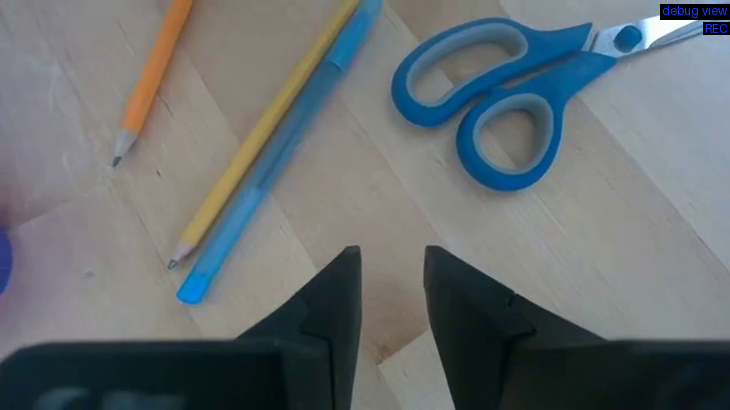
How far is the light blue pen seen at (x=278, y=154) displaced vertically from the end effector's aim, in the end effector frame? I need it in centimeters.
2.4cm up
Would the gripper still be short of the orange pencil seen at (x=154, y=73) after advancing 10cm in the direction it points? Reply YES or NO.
NO
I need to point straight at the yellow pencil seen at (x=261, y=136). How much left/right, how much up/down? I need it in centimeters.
5.1cm left, 3.0cm up
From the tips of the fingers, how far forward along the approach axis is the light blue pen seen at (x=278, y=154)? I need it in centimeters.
4.4cm
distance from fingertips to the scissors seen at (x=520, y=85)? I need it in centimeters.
9.5cm
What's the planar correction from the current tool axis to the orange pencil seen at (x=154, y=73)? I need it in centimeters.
9.6cm left, 5.3cm up
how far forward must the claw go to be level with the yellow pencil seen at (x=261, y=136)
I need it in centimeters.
4.9cm
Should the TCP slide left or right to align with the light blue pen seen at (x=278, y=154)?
left
